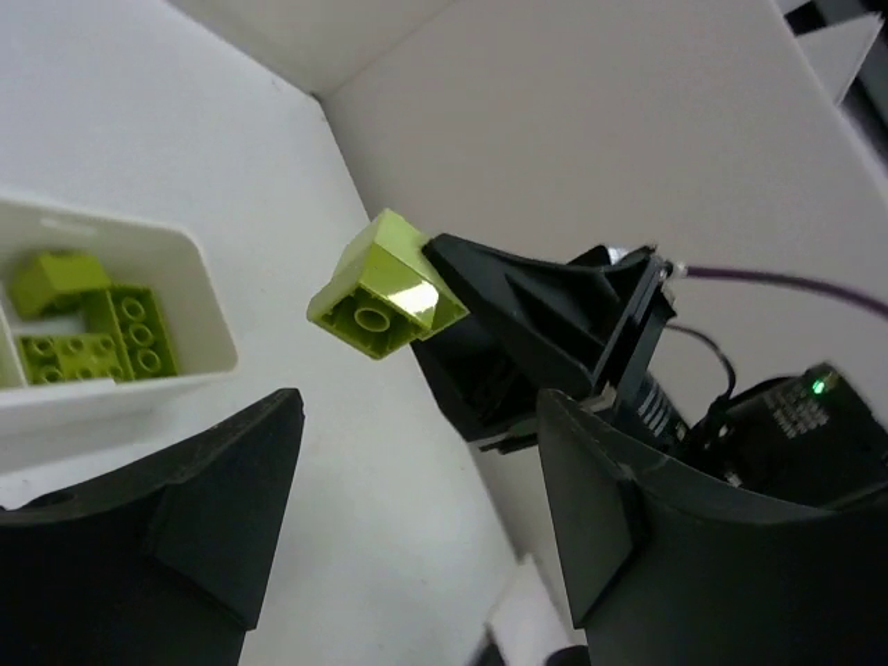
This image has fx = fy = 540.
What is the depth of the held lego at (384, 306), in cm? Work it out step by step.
Actual span ~ 4.3 cm
Edge pixels: (352, 347), (425, 257)
Span in pixels = sqrt((425 - 352)**2 + (347 - 257)**2) = 116 px
Distance = focal length * actual span / span in pixels = 540 * 4.3 / 116 = 20.0 cm
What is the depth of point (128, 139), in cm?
40.1
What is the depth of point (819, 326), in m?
0.605
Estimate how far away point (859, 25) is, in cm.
111.5
